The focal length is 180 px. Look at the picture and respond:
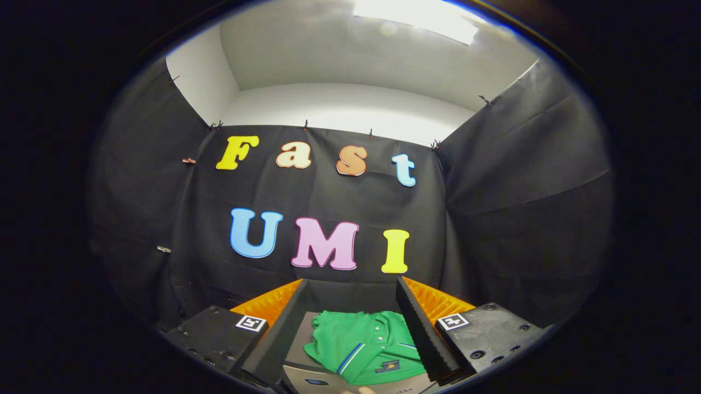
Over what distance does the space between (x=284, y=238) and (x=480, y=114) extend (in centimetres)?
154.1

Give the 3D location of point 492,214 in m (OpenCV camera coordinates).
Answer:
(0.693, 0.057, 0.711)

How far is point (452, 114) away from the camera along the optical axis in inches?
84.67

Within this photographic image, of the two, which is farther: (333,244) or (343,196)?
(343,196)

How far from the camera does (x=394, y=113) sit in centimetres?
190.5

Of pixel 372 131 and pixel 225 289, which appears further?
pixel 372 131

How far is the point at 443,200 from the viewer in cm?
111.2

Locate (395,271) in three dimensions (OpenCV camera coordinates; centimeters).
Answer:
(22.8, 43.1, 93.0)

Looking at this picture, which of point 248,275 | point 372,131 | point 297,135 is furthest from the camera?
point 372,131

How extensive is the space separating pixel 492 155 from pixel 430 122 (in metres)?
1.49

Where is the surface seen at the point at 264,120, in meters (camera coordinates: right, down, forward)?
(-1.050, -1.124, 1.673)

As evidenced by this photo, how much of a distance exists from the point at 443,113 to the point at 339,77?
1.65m

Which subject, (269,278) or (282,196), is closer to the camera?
(269,278)

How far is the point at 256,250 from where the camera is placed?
847mm

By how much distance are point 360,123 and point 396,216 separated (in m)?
1.31

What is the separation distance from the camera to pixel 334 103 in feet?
6.11

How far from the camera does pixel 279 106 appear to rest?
1.78m

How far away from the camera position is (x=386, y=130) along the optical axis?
140.9 centimetres

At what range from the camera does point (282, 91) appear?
1917mm

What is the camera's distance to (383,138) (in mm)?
1277

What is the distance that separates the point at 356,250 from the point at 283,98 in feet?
7.64

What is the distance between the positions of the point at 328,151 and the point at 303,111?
43.90 inches

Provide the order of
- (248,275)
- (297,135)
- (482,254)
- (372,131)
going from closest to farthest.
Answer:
(482,254) → (248,275) → (297,135) → (372,131)
